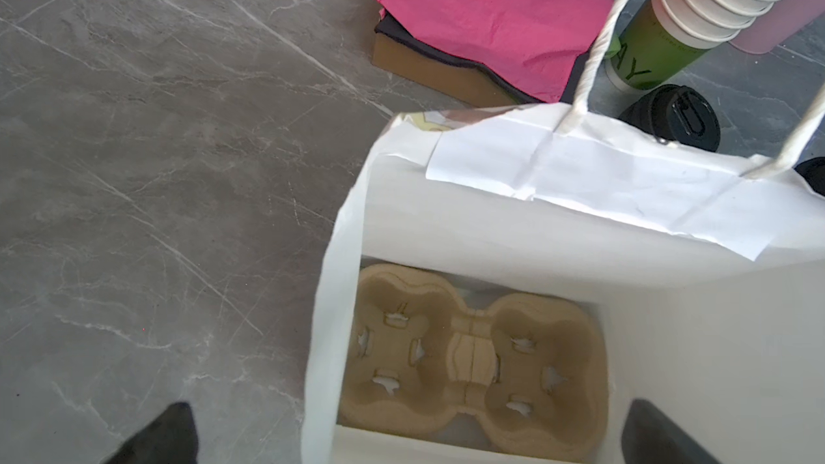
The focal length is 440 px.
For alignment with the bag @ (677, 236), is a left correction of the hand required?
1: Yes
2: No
2: No
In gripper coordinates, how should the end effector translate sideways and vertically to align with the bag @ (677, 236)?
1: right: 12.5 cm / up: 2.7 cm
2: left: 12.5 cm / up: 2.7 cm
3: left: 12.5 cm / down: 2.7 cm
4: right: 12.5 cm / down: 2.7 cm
4: right: 12.5 cm / down: 2.7 cm
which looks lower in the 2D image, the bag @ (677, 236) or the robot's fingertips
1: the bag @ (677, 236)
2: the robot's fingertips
2: the robot's fingertips
